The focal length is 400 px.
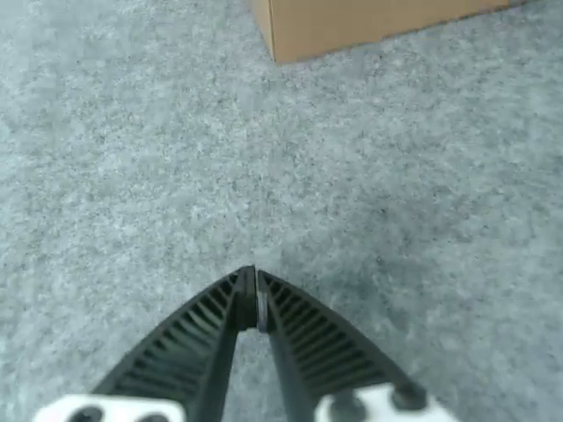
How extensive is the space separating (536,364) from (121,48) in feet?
0.929

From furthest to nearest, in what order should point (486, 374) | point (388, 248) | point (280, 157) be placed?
point (280, 157)
point (388, 248)
point (486, 374)

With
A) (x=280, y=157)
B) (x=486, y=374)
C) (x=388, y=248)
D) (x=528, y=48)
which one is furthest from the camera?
(x=528, y=48)

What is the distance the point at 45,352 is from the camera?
16.8 cm

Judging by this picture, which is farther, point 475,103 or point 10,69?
point 10,69

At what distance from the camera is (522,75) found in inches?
8.99

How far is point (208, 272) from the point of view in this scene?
0.594 feet

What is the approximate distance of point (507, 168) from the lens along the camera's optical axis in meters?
0.198

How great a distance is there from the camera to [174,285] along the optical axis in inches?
7.05

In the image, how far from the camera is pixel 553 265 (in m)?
0.173

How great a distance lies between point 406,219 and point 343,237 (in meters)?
0.032

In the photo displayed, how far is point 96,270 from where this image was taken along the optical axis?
185 millimetres

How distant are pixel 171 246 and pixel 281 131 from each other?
8.6 centimetres

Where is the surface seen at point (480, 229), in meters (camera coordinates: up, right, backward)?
(-0.009, 0.092, -0.183)

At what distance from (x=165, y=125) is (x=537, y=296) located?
20.2 centimetres

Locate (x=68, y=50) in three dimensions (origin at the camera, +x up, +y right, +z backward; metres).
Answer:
(0.106, -0.140, -0.263)

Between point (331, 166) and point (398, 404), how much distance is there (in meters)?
0.144

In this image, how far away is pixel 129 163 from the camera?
214mm

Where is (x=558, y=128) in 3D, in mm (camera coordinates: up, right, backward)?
(43, 146, -208)

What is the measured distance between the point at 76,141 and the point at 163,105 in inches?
2.03

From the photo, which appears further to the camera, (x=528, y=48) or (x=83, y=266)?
(x=528, y=48)

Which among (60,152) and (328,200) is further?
(60,152)

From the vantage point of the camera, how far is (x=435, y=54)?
24.1cm
